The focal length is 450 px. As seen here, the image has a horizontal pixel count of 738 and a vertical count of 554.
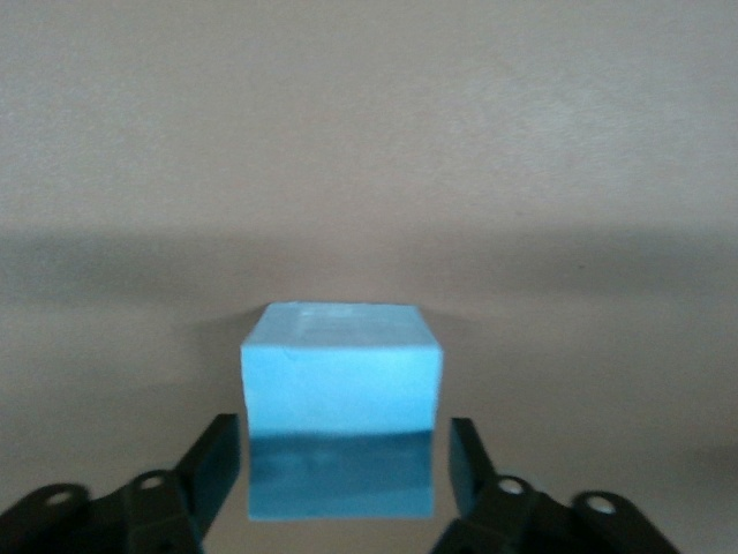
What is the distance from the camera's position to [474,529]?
0.296ft

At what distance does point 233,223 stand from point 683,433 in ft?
0.754

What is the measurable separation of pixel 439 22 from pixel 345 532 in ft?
0.725

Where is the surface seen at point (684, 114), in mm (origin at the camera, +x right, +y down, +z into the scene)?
(133, -71, 188)

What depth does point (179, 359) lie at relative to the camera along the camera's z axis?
0.592ft

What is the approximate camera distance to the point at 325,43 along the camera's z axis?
166mm

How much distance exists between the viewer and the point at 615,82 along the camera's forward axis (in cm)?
18.3

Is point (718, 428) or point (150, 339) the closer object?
point (150, 339)

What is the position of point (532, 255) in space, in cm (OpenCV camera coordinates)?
(6.8, -1.1, 19.2)

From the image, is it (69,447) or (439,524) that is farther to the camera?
(439,524)

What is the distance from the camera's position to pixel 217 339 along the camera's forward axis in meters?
0.181

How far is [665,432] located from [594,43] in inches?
7.09

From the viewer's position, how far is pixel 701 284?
0.664ft

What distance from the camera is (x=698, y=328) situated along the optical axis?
0.206 m

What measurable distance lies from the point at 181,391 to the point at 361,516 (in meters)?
0.089

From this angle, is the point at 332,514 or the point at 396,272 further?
the point at 396,272

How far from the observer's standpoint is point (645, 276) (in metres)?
0.199

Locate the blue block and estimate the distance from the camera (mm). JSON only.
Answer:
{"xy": [341, 381], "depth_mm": 140}
